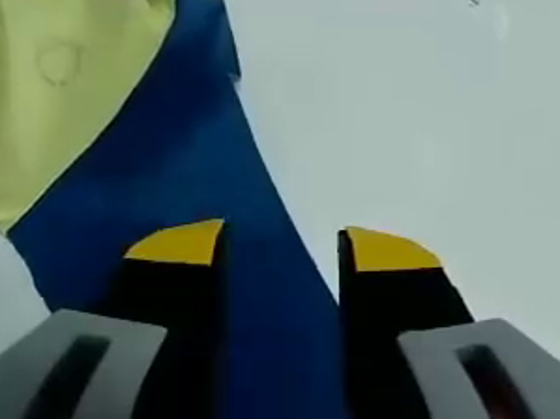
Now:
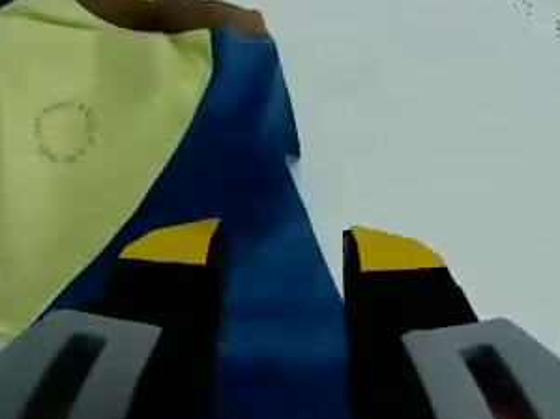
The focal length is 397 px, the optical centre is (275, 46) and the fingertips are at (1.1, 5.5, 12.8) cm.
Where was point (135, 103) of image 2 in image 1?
[116, 38]
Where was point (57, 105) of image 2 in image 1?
[53, 43]
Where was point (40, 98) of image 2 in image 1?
[40, 37]
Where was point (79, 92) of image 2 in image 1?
[71, 33]
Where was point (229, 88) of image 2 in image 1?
[186, 29]
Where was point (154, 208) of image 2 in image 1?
[127, 118]
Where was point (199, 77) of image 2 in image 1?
[164, 20]
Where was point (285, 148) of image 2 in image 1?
[229, 71]
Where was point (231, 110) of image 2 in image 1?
[187, 45]
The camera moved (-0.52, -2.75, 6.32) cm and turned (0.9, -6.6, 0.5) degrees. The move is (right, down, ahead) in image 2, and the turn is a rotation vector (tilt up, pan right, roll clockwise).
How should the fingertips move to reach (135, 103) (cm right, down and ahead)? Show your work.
In image 1: (116, 38)
Lens distortion: too large to triangulate
Estimated depth ~ 17.6 cm
Right of the camera ~ -6.5 cm
Down from the camera ~ 2.7 cm
Offset = (right, down, depth) - fingertips = (-6.5, 2.7, 17.6) - (1.1, 5.5, 12.8) = (-7.6, -2.8, 4.8) cm
Between the fingers? no
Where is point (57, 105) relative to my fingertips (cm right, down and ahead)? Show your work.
In image 1: (53, 43)
Lens distortion: too large to triangulate
Estimated depth ~ 17.7 cm
Right of the camera ~ -11.0 cm
Down from the camera ~ 3.0 cm
Offset = (right, down, depth) - fingertips = (-11.0, 3.0, 17.7) - (1.1, 5.5, 12.8) = (-12.1, -2.5, 4.9) cm
Between the fingers? no
